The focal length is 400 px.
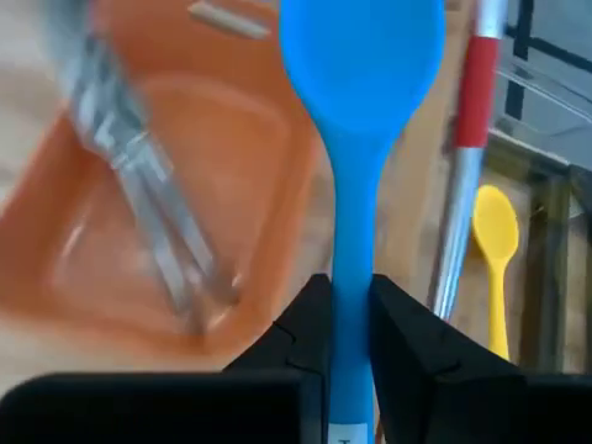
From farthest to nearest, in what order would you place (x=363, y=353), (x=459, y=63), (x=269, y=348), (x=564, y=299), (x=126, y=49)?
(x=564, y=299) > (x=126, y=49) > (x=459, y=63) > (x=363, y=353) > (x=269, y=348)

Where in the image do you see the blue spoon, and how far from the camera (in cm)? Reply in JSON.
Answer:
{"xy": [357, 74], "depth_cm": 9.2}

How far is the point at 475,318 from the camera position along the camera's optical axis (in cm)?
26.9

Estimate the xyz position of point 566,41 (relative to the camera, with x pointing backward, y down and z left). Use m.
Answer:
(-1.755, -0.818, -1.227)

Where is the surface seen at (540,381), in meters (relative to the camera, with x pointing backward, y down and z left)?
(-0.034, 0.014, -0.022)

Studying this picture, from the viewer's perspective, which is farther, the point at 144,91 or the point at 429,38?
the point at 144,91

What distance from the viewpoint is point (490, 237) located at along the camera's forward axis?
28.8 centimetres

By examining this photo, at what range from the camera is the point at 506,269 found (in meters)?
0.295

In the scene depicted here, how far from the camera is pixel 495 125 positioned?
1.072ft

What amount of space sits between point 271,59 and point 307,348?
0.788ft

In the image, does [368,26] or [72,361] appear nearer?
[368,26]

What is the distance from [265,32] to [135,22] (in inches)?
3.15

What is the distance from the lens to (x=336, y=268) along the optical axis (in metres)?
0.093

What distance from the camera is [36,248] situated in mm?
229

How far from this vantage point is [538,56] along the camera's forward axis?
1685mm

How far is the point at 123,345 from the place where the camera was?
0.237m

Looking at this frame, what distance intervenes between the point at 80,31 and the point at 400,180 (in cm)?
20.9

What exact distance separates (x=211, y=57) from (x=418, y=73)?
0.719 ft
